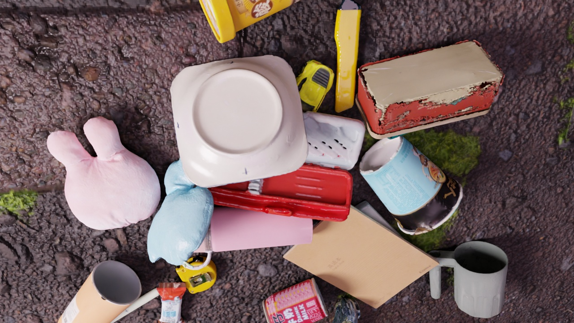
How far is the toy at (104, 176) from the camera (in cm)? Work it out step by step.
Edge pixels: (88, 119), (127, 226)
Physical size: about 15.2 cm
Size in the image = sqrt((127 - 88)^2 + (226 - 119)^2) = 114 px
Focal length: about 410 px
Distance = focal length * physical size / size in the image = 410 * 15.2 / 114 = 54.7 cm
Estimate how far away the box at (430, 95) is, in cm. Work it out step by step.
Edge pixels: (357, 107), (503, 73)
Physical size: about 19.4 cm
Size in the image = sqrt((503 - 357)^2 + (107 - 73)^2) = 150 px
Distance = focal length * physical size / size in the image = 410 * 19.4 / 150 = 53.0 cm
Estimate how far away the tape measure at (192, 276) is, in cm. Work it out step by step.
Edge pixels: (182, 281), (213, 261)
Physical size: about 5.8 cm
Size in the image = sqrt((213 - 182)^2 + (281 - 261)^2) = 37 px
Distance = focal length * physical size / size in the image = 410 * 5.8 / 37 = 64.3 cm
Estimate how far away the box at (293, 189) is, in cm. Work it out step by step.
Edge pixels: (209, 189), (352, 188)
Physical size: about 19.6 cm
Size in the image = sqrt((352 - 209)^2 + (189 - 188)^2) = 143 px
Distance = focal length * physical size / size in the image = 410 * 19.6 / 143 = 56.2 cm
